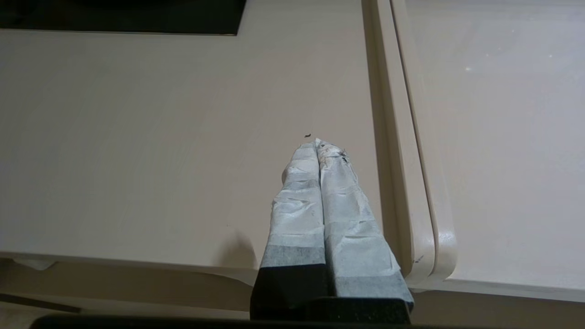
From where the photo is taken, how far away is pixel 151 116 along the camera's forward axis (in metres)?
0.298

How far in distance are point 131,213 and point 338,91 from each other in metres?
0.228

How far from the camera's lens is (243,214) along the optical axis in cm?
24.8

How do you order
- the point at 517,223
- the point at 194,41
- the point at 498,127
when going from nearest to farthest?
the point at 517,223 < the point at 498,127 < the point at 194,41

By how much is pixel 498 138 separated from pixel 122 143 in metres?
0.361

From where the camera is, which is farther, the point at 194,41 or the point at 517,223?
the point at 194,41

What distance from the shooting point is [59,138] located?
0.944ft

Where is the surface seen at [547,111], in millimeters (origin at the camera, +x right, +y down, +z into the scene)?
(253, -57, 289)

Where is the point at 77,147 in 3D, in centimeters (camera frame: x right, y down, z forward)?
(-20.8, -2.0, 28.2)

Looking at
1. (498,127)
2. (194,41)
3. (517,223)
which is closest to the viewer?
(517,223)

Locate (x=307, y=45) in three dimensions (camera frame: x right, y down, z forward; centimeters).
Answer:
(1.6, -14.3, 34.2)

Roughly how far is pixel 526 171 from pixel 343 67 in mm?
201

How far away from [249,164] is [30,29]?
0.344 meters

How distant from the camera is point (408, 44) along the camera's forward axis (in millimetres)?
305

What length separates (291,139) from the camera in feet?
0.929

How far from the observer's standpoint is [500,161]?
26.4cm

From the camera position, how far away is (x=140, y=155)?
10.92 inches

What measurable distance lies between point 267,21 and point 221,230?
0.866 feet

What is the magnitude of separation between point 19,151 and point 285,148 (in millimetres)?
257

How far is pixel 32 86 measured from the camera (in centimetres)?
31.5

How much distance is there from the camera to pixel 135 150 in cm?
28.0

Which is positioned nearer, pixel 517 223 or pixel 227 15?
pixel 517 223

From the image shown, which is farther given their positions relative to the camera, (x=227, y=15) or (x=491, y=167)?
(x=227, y=15)
